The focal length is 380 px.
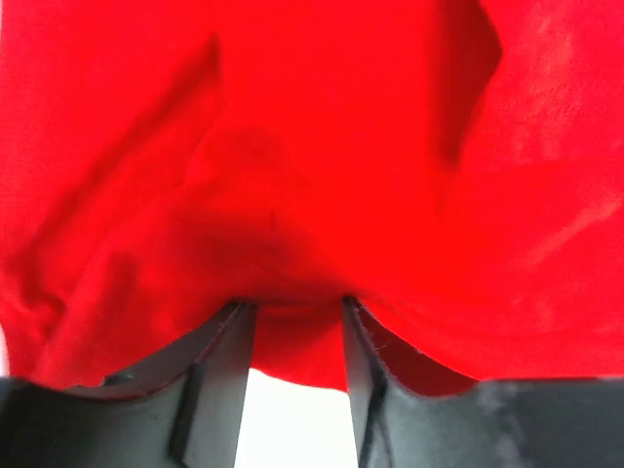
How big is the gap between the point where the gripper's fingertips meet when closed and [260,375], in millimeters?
45

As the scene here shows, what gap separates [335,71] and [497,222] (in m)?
0.07

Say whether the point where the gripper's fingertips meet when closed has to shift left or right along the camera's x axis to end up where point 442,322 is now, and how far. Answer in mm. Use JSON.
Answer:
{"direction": "right", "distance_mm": 55}

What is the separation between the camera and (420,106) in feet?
0.38

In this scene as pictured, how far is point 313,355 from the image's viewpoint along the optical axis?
15.0 cm

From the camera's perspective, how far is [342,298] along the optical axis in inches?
5.39

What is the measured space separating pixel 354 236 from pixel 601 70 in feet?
0.28

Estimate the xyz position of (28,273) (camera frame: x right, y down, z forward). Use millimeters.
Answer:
(-106, 13, 138)

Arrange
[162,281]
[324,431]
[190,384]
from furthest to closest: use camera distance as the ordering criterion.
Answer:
[324,431] > [162,281] > [190,384]

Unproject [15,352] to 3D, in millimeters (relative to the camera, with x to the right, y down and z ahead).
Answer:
(-118, 45, 146)

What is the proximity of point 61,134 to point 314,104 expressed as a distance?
0.08 meters

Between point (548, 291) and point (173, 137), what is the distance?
5.50 inches

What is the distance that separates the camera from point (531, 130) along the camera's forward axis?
0.11m

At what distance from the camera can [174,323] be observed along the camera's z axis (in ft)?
0.46

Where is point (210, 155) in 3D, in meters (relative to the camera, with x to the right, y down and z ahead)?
(-0.033, -0.025, 0.117)

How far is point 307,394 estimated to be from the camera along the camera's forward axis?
17.5 cm

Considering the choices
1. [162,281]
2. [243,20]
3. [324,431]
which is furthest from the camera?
[324,431]

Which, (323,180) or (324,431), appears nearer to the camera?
(323,180)

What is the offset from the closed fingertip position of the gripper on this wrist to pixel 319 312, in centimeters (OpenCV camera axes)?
(0.9, 0.5, 0.0)

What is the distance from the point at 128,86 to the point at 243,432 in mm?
159

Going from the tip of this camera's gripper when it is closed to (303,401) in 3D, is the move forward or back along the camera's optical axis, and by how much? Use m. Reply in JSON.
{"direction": "forward", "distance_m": 0.029}

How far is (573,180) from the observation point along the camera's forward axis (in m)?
0.12

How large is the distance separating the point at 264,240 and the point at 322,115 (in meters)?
0.04

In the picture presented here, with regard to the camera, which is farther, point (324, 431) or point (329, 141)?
point (324, 431)

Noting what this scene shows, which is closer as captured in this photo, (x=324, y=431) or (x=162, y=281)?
(x=162, y=281)

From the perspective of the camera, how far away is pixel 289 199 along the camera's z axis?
4.76 inches

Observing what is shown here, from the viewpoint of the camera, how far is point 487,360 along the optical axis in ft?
0.50
